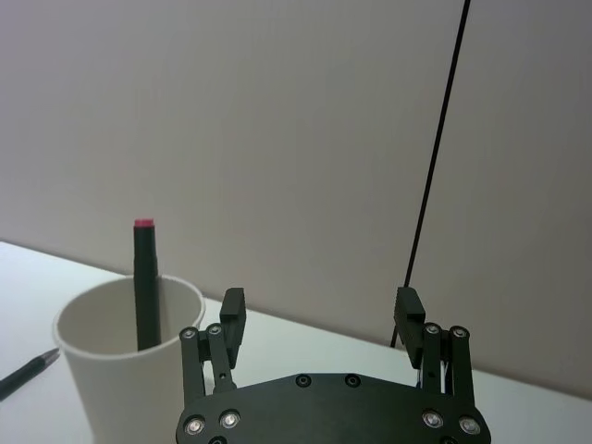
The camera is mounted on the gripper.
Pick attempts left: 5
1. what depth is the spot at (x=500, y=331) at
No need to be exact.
35 centimeters
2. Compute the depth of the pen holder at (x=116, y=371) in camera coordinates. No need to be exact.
20 centimeters
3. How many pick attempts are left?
5 attempts
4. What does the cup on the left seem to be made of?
It looks like it is made of smooth plastic or ceramic.
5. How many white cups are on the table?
There is one white cup.
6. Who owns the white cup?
Can't tell from the photo.
